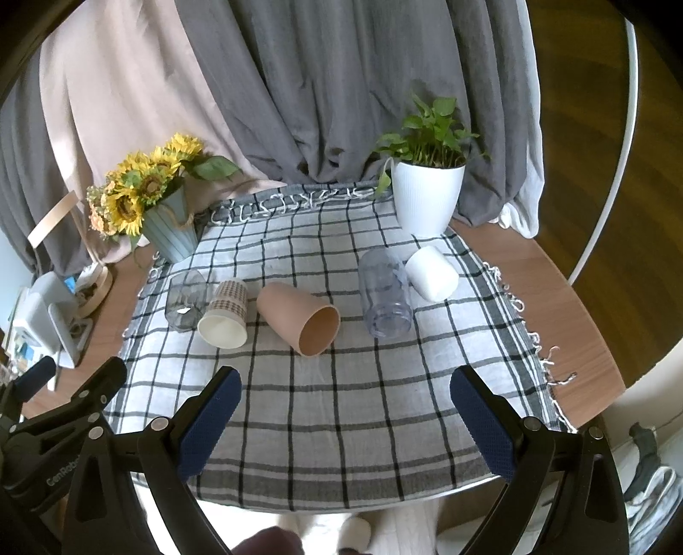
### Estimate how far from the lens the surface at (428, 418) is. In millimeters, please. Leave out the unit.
275

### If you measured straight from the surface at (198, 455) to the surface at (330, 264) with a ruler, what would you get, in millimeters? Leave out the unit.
420

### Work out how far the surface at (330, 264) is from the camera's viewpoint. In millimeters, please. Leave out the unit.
471

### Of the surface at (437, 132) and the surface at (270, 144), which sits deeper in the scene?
surface at (270, 144)

